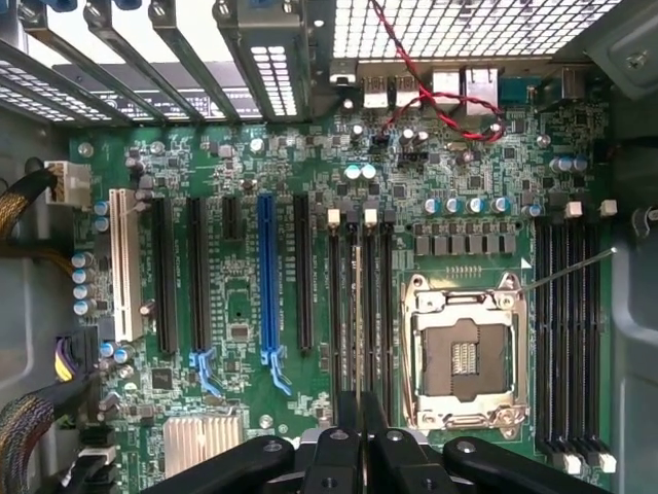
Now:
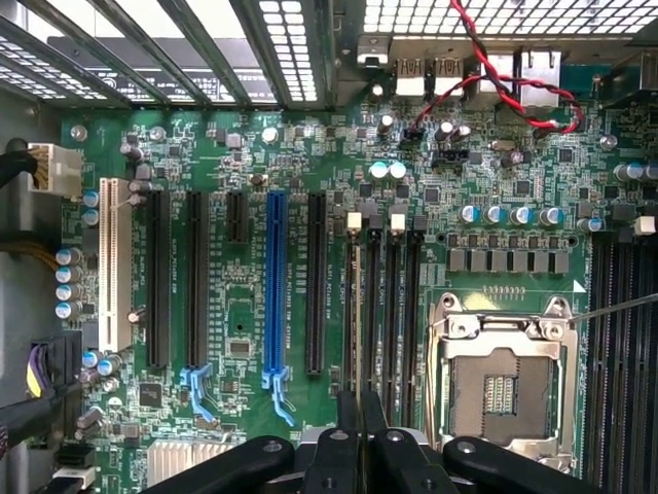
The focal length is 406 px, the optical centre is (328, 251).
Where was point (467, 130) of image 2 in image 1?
[425, 135]
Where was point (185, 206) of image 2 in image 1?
[185, 210]
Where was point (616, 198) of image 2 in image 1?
[552, 187]
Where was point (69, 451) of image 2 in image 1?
[92, 432]
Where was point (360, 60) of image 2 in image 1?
[332, 80]
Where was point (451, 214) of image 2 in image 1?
[416, 207]
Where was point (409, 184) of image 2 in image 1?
[379, 183]
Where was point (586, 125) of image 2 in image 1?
[524, 126]
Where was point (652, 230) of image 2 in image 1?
[579, 212]
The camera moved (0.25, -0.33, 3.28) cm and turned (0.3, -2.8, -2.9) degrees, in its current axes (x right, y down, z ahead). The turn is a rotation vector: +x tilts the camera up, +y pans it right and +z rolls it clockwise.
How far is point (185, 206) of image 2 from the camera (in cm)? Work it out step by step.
Same point in image 1: (185, 210)
Lens distortion: small
Corrected for the turn = (185, 210) rotated by (-0.3, 2.8, 2.9) degrees = (209, 206)
Disparity in x = 209 − 185 = 24 px
Pixels from centre = 209 − 328 = -119 px
Depth = (focal length × move right − pixels from centre × move ahead) / disparity = (406 × 0.25 − (-119) × 3.28) / 24 = (101.5 − (-390.32)) / 24 = 491.82 / 24 = 20.5 cm
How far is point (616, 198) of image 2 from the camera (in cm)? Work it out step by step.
Same point in image 1: (552, 187)
Lens distortion: small
Corrected for the turn = (552, 187) rotated by (-0.3, 2.8, 2.9) degrees = (581, 200)
Disparity in x = 581 − 616 = -35 px
Pixels from centre = 581 − 328 = 253 px
Depth = (focal length × move right − pixels from centre × move ahead) / disparity = (406 × 0.25 − 253 × 3.28) / (-35) = (101.5 − 829.84) / (-35) = -728.34 / (-35) = 20.8 cm
